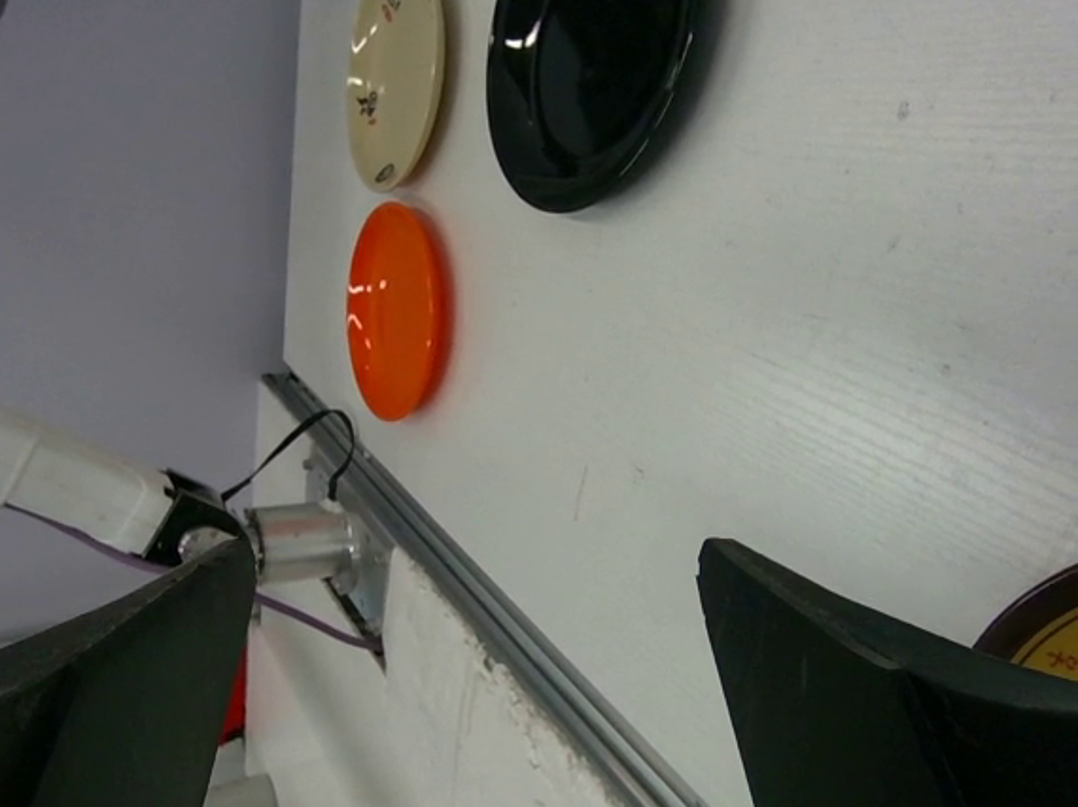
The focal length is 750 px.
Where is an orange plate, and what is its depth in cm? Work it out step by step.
Location: (399, 286)
Edge pixels: (398, 205), (398, 418)
Apparent size = 418 - 205 = 213 px
Actual size ≈ 14.4 cm
Distance = focal length · actual size / apparent size = 750 · 14.4 / 213 = 50.7 cm
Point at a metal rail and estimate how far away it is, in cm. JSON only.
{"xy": [643, 781], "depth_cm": 34.0}
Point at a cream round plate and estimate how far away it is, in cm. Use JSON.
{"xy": [394, 78], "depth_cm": 51.2}
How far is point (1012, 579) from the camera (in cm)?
20.2
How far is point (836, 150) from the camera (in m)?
0.239
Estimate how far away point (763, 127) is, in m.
0.263
